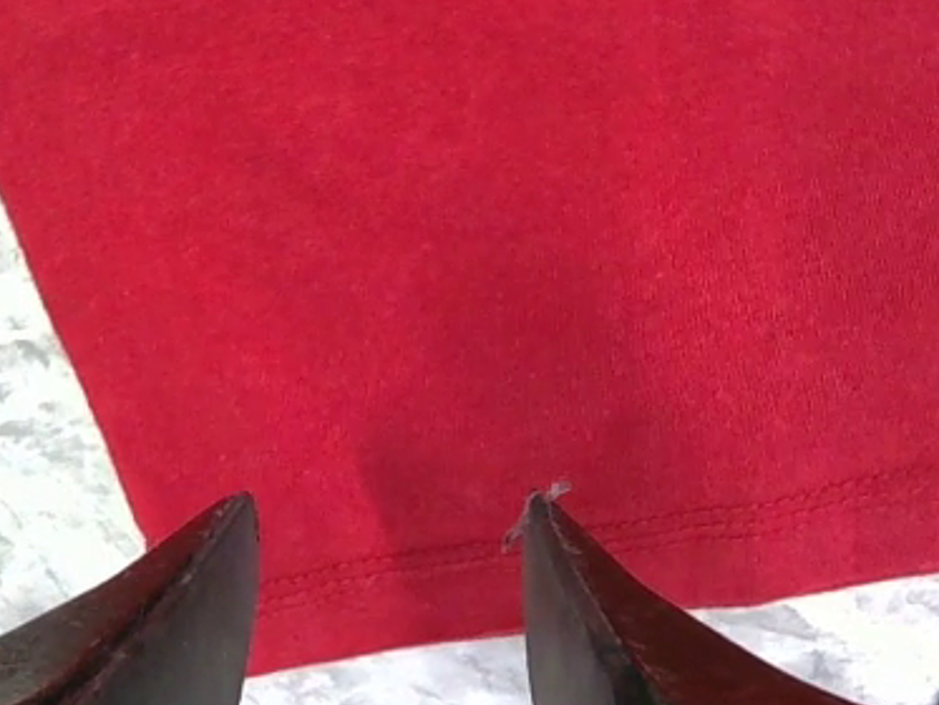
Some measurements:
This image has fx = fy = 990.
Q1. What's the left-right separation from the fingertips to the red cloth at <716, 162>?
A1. Right by 5.2 cm.

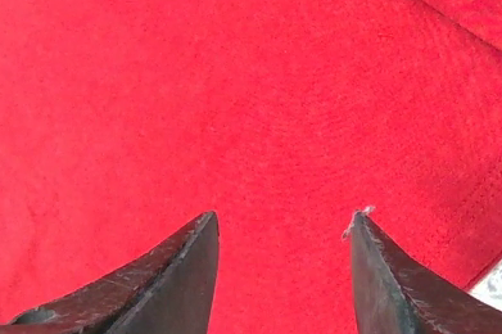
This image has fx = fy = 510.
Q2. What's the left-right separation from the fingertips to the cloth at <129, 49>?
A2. Left by 8.5 cm.

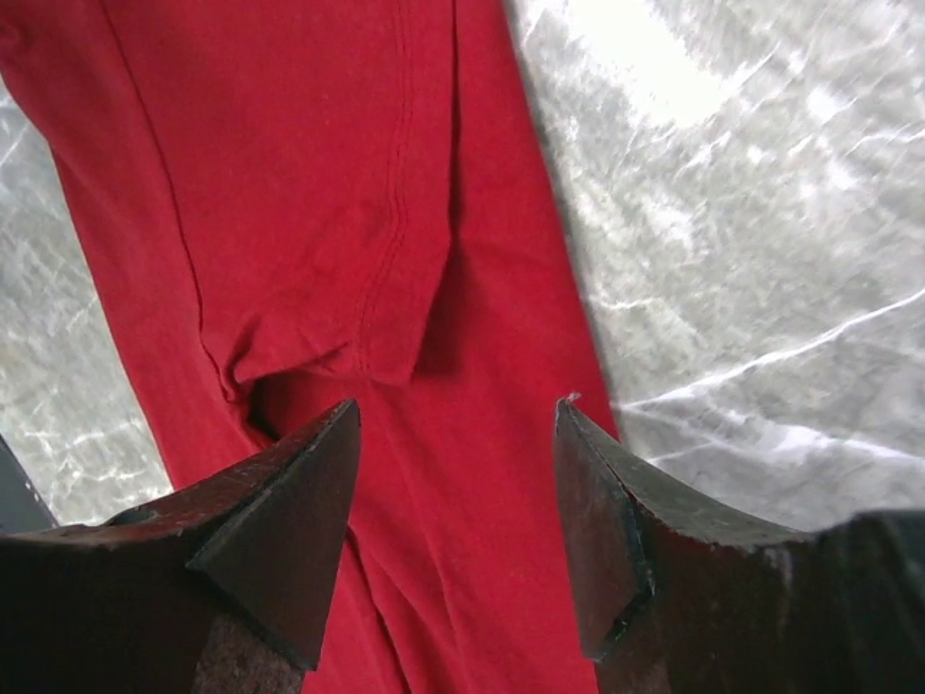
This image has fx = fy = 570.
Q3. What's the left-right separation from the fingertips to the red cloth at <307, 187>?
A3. Left by 6.2 cm.

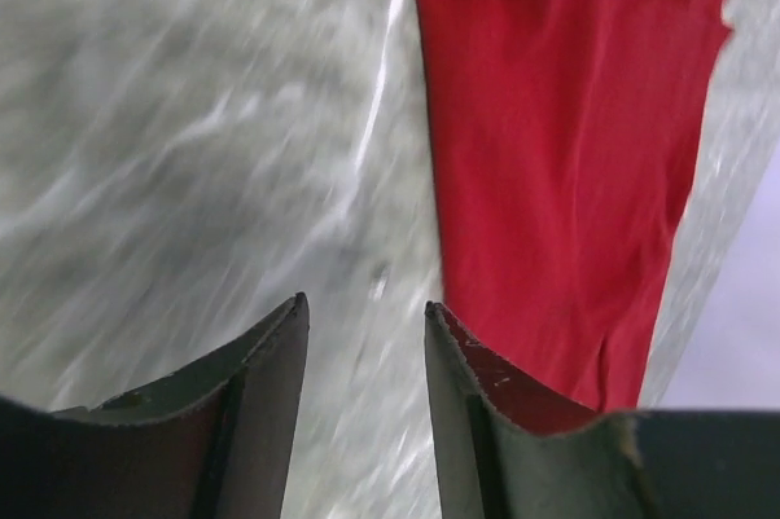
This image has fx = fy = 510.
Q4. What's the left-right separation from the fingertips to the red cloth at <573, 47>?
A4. Right by 8.1 cm.

